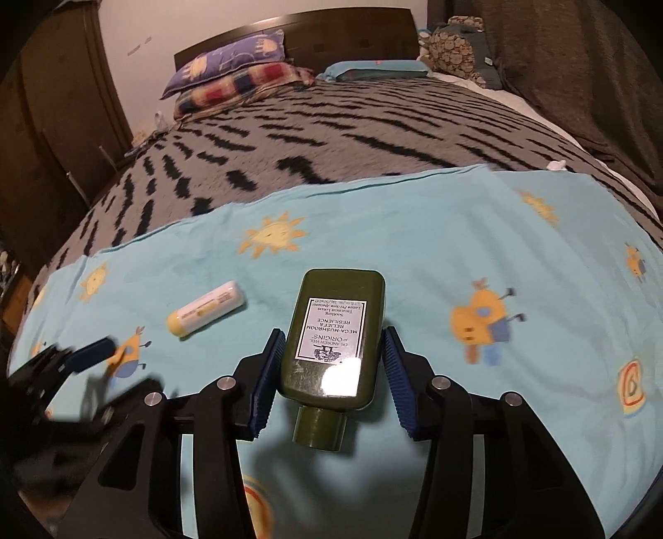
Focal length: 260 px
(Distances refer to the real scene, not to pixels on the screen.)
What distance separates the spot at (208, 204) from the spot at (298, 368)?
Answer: roughly 292mm
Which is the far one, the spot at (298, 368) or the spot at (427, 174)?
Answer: the spot at (427, 174)
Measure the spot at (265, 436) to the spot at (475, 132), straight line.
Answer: roughly 536mm
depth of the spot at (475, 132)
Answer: roughly 373mm
